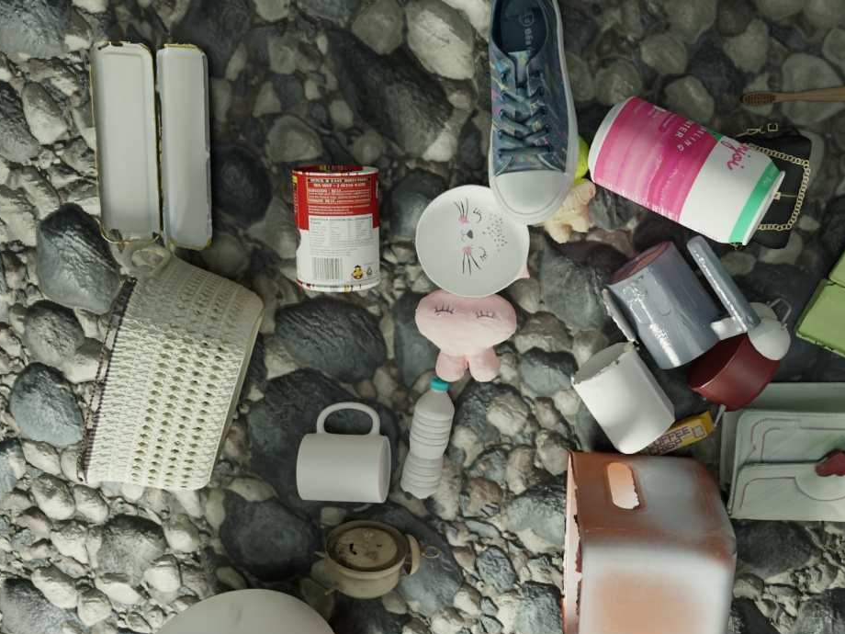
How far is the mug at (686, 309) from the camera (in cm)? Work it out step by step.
Edge pixels: (642, 253), (707, 351)
Physical size: about 11.7 cm
Size in pixels = sqrt((707 - 642)^2 + (351 - 253)^2) = 118 px
Focal length: about 840 px
Distance = focal length * physical size / size in pixels = 840 * 11.7 / 118 = 83.3 cm
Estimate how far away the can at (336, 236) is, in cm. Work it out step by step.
Edge pixels: (336, 165), (336, 292)
Physical size: about 13.0 cm
Size in pixels = 292 - 165 = 127 px
Distance = focal length * physical size / size in pixels = 840 * 13.0 / 127 = 86.0 cm
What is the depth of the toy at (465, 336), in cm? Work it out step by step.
Edge pixels: (415, 321), (517, 321)
Physical size: about 10.9 cm
Size in pixels = 517 - 415 = 102 px
Distance = focal length * physical size / size in pixels = 840 * 10.9 / 102 = 89.8 cm
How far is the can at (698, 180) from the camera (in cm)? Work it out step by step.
Edge pixels: (597, 131), (768, 210)
Physical size: about 17.6 cm
Size in pixels = sqrt((768 - 597)^2 + (210 - 131)^2) = 188 px
Distance = focal length * physical size / size in pixels = 840 * 17.6 / 188 = 78.6 cm
